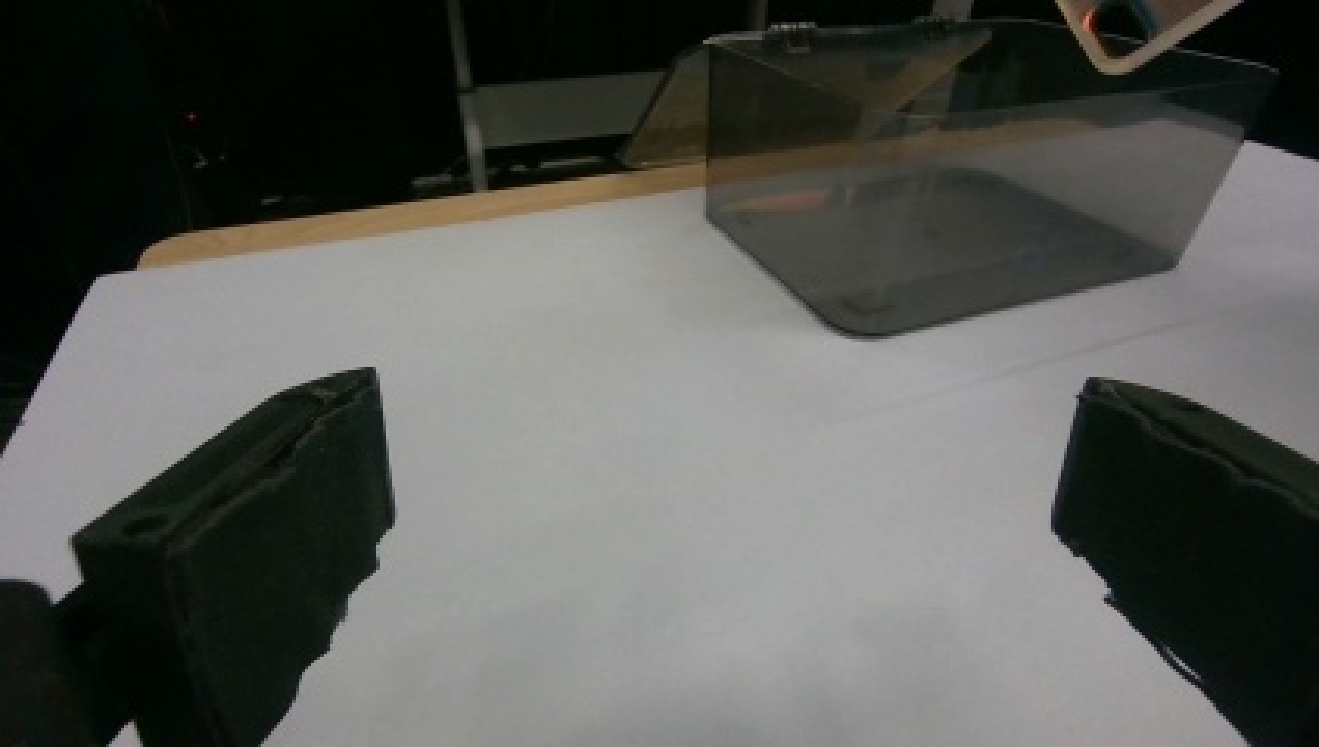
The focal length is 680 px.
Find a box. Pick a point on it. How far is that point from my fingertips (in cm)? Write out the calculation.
Where the fingertips would meet: pixel (717, 419), depth ~ 11.4 cm
Box: pixel (965, 188), depth ~ 27.1 cm
Forward = object depth - fingertip depth = 27.1 - 11.4 = 15.7 cm
Right of the fingertips ~ 11.4 cm
Down from the fingertips ~ -8.2 cm
Total distance = sqrt(forward**2 + right**2 + down**2) = sqrt(15.7**2 + 11.4**2 + (-8.2)**2) = 21.1 cm
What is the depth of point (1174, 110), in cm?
29.3
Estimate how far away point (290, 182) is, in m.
1.658
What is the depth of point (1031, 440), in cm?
25.0
